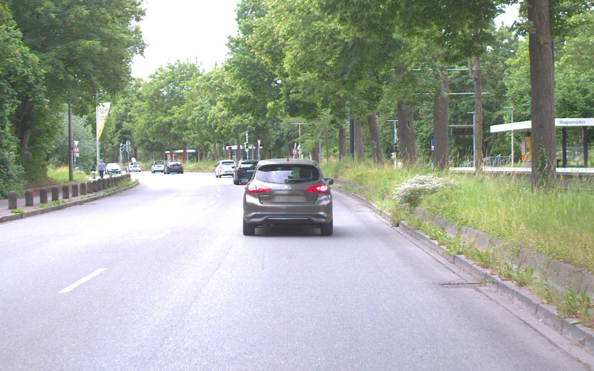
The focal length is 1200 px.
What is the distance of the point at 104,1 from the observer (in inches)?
2115

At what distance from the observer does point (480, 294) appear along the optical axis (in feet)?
45.5

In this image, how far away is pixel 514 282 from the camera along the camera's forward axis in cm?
1371

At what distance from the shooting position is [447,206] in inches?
947

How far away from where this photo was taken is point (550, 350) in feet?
32.2

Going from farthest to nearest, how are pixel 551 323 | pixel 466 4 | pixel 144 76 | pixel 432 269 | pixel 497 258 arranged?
pixel 144 76, pixel 466 4, pixel 432 269, pixel 497 258, pixel 551 323

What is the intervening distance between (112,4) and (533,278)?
43.0 metres

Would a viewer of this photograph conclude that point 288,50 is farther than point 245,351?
Yes

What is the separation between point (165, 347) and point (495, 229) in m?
8.87

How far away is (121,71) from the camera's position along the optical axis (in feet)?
186

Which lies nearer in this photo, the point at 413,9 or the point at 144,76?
the point at 413,9

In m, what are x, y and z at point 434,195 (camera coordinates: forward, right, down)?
(27.76, 3.17, 0.22)

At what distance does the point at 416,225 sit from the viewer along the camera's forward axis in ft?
81.4

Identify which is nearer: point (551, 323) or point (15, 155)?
point (551, 323)

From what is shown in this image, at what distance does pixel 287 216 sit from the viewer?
22.5 m

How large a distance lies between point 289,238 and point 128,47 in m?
32.7

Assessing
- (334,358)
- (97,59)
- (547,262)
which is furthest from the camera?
(97,59)

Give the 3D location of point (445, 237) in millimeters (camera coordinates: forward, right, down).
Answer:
(20549, 2525, 886)

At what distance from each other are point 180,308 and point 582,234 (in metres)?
4.39

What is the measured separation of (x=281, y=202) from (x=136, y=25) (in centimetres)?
3803

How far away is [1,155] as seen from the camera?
46.7 metres

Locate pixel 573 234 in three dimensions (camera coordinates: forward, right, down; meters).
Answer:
(13.32, 3.06, 0.53)

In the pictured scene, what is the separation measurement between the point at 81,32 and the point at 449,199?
3229 cm
